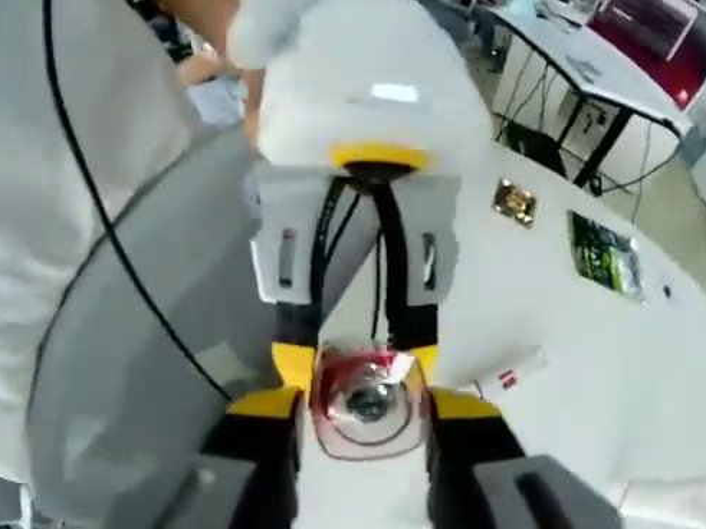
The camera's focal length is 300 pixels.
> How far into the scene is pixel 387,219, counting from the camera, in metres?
0.137 m
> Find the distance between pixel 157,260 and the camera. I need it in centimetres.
18.9 cm
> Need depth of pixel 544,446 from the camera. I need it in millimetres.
222 mm
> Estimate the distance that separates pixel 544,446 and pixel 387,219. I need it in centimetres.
28.9 cm
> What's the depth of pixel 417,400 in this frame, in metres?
0.107 m
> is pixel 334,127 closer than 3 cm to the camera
No
